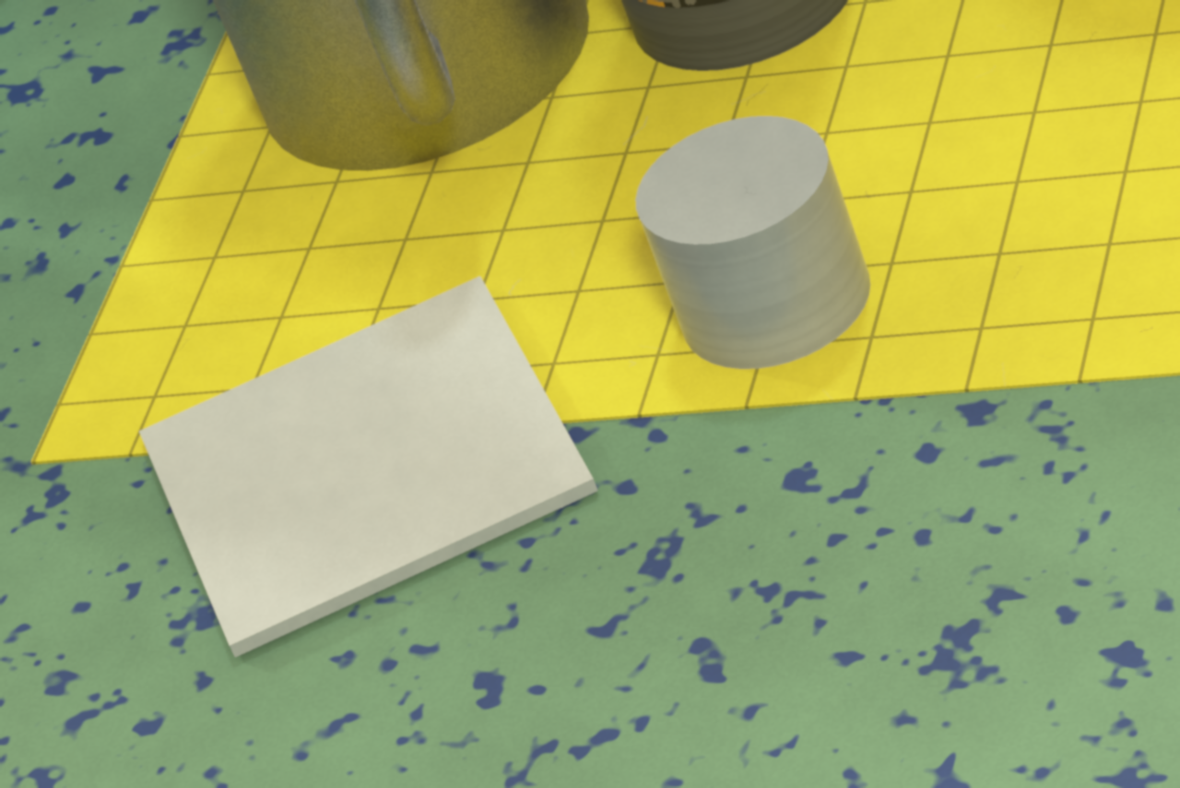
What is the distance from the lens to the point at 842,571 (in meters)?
0.75

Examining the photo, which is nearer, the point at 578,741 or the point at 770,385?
the point at 578,741

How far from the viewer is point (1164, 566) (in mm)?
729

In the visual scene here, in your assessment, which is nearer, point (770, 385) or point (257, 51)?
point (770, 385)

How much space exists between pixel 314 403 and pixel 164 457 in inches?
1.11

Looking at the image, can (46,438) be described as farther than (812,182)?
Yes

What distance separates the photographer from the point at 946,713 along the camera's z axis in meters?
0.72

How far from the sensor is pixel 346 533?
79.1 cm

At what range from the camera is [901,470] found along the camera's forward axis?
30.13 inches

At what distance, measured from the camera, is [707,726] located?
28.83 inches

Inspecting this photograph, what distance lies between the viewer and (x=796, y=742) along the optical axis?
724mm

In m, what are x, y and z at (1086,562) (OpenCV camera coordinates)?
(0.078, 0.027, 0.735)

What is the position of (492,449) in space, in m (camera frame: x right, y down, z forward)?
(-0.017, 0.010, 0.796)

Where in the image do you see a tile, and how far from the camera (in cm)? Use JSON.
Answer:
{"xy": [363, 465], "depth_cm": 80.3}

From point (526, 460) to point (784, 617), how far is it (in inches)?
2.60

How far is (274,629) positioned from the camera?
77.8 cm

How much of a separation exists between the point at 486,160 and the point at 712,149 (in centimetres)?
7.9

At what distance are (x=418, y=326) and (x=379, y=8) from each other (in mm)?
59
